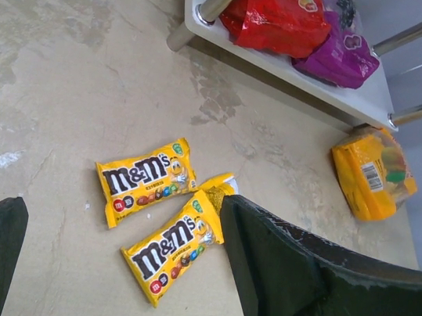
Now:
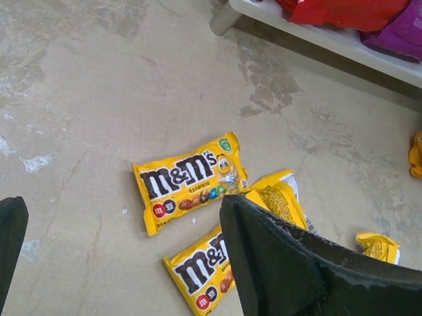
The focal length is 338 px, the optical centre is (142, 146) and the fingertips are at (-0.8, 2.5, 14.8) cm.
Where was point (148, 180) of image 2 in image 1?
[110, 177]
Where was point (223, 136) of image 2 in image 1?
[176, 141]
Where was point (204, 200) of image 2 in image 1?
[159, 197]
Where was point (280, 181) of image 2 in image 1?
[224, 183]
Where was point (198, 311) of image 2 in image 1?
[151, 295]
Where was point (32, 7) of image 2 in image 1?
[5, 12]
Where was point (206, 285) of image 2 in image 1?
[159, 271]
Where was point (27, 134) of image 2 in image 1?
out of view
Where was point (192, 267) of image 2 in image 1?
[147, 256]
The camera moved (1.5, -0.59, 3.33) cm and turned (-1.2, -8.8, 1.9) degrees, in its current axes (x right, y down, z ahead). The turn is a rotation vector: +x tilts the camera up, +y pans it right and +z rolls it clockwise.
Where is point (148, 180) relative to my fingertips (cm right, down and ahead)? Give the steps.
Match in image 1: (110, 177)
Lens distortion: small
With the camera's turn undone = (110, 177) rotated by (1.2, 8.8, -1.9) degrees = (163, 170)
Disparity in x = 163 - 148 = 15 px
Pixels from centre = 163 - 142 = 21 px
Depth = (focal length * move right - pixels from centre * move ahead) / disparity = (338 * 1.5 - 21 * 3.33) / 15 = (507 - 69.93) / 15 = 437.07 / 15 = 29.1 cm
Right of the camera = (x - centre x) * depth / focal length = (148 - 142) * 29.1 / 338 = 0.5 cm
Down from the camera = (y - centre y) * depth / focal length = (180 - 146) * 29.1 / 338 = 2.9 cm
From the fingertips = (right, down, depth) - fingertips = (0.5, 2.9, 29.1) - (-0.8, 2.5, 14.8) = (1.3, 0.4, 14.3) cm
If I closed now, would that point be between the fingertips? no
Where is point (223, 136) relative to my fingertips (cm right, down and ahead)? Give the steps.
Match in image 1: (176, 141)
Lens distortion: small
With the camera's turn undone = (176, 141) rotated by (1.2, 8.8, -1.9) degrees = (229, 132)
Disparity in x = 229 - 223 = 6 px, too small to triangulate
Depth by eye ≈ 35.0 cm
Right of the camera = (x - centre x) * depth / focal length = (223 - 142) * 35.0 / 338 = 8.4 cm
Down from the camera = (y - centre y) * depth / focal length = (136 - 146) * 35.0 / 338 = -1.0 cm
From the fingertips = (right, down, depth) - fingertips = (8.4, -1.0, 35.0) - (-0.8, 2.5, 14.8) = (9.2, -3.5, 20.2) cm
If I closed now, would that point be between the fingertips? no
